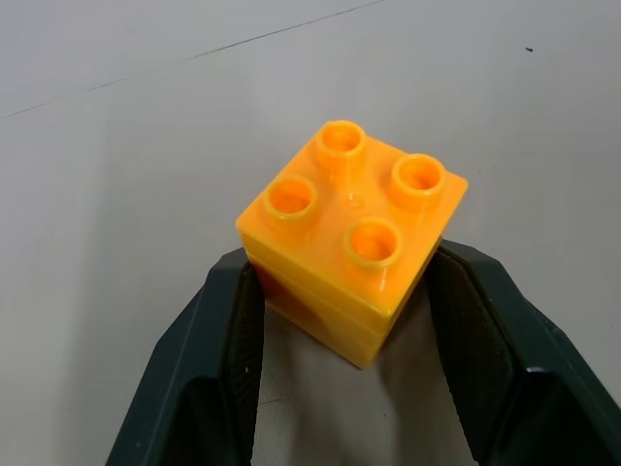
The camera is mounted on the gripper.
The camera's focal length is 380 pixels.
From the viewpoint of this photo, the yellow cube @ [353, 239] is 6.9cm away.
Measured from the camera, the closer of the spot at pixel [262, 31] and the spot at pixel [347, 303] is the spot at pixel [347, 303].
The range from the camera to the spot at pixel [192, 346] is 6.3cm.
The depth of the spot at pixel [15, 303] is 10.2cm.
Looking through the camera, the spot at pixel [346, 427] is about 8.3cm away.
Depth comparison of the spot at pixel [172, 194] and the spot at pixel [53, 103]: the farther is the spot at pixel [53, 103].
